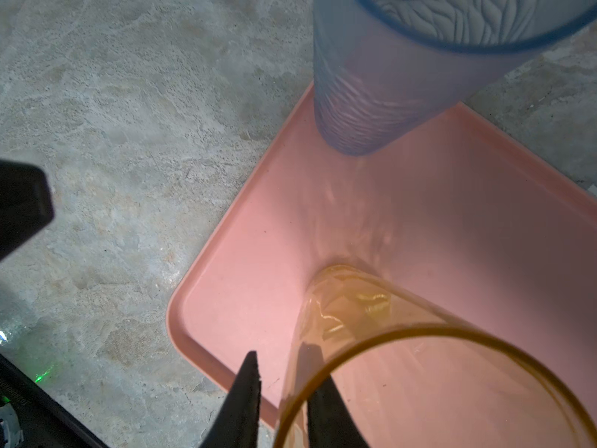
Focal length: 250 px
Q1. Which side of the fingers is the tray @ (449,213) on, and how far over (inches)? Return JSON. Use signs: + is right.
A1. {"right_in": 5.3}

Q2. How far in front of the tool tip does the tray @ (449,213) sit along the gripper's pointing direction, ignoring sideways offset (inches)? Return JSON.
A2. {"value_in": 4.6}

